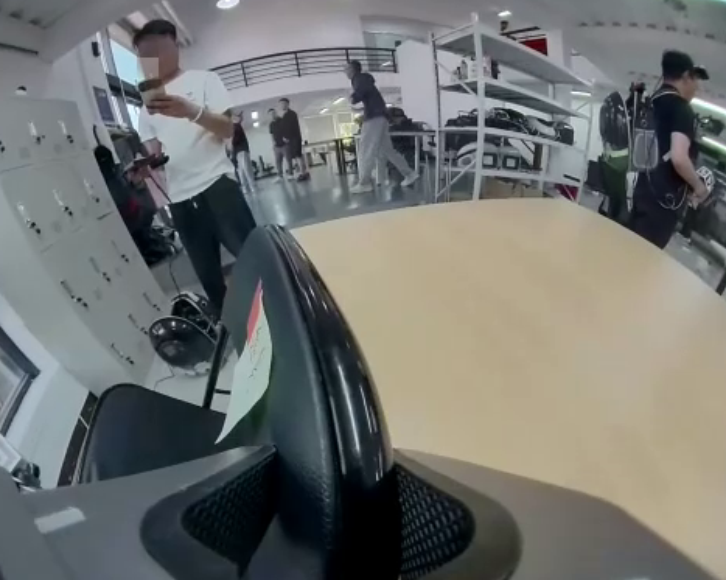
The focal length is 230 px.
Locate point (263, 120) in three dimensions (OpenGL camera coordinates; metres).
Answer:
(-1.773, 3.355, -3.937)

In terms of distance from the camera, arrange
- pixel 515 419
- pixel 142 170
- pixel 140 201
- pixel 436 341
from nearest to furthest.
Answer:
1. pixel 515 419
2. pixel 436 341
3. pixel 142 170
4. pixel 140 201

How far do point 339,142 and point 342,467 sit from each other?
17.736ft

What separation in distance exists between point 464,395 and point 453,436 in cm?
3.7

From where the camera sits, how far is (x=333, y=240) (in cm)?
43.7

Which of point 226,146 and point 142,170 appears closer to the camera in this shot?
point 142,170

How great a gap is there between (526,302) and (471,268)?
0.091 meters

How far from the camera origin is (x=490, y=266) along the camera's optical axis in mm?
338

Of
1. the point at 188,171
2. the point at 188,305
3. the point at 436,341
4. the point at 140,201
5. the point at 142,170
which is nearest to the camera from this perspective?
the point at 436,341

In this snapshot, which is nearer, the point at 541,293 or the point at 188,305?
the point at 541,293

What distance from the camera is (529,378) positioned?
0.597 feet

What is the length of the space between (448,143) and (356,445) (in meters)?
2.952

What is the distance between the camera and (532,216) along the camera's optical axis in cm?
53.5

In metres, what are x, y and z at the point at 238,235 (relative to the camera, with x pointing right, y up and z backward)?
(-0.612, 0.292, -1.088)

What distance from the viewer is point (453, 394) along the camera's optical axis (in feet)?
0.572

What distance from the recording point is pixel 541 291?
0.287 meters

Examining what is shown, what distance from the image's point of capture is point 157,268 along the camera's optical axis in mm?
1798

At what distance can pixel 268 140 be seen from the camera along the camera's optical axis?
4.130 m

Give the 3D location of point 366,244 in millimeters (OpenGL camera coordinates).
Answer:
(6, 77, -409)

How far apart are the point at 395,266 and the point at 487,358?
0.182 m

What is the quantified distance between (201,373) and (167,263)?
1.465 meters

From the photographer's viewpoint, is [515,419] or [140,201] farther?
[140,201]

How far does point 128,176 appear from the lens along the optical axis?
2.182ft
